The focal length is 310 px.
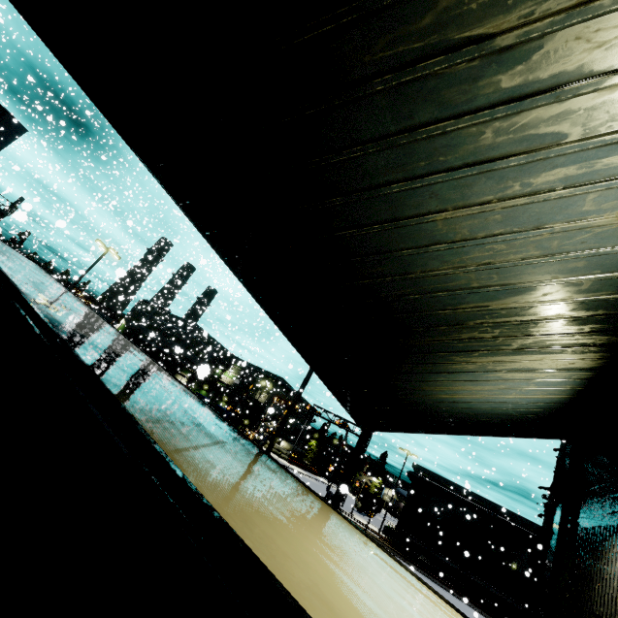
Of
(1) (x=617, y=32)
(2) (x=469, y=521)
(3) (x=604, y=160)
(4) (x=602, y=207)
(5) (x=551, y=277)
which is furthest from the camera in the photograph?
(2) (x=469, y=521)

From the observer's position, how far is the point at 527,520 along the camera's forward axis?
42487mm

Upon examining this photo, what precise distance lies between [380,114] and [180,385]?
180 inches

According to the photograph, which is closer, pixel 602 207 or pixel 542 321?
pixel 602 207

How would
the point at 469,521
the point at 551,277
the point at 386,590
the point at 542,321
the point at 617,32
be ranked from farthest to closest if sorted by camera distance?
the point at 469,521
the point at 542,321
the point at 551,277
the point at 617,32
the point at 386,590

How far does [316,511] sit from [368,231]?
9.68 ft

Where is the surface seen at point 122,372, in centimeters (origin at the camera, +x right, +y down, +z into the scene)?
(-173, 59, 287)

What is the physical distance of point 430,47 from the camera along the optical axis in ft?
7.32

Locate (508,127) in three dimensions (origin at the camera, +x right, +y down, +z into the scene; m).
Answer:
(1.67, -1.52, 2.60)

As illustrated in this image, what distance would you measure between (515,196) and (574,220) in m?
0.75

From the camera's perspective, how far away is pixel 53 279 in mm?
8782

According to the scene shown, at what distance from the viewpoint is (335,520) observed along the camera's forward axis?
293cm

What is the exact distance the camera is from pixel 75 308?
5432 millimetres

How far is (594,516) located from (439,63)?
369 inches

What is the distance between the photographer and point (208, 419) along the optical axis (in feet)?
11.7

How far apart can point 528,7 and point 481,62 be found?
34 cm

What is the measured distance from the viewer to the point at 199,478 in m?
1.59

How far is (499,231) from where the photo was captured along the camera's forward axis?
3471 millimetres

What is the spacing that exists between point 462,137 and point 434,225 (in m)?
0.98

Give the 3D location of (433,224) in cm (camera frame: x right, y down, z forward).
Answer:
(140, -95, 350)

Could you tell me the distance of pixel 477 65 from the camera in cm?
229

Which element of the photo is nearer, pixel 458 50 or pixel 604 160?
pixel 458 50

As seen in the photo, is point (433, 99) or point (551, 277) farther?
point (551, 277)
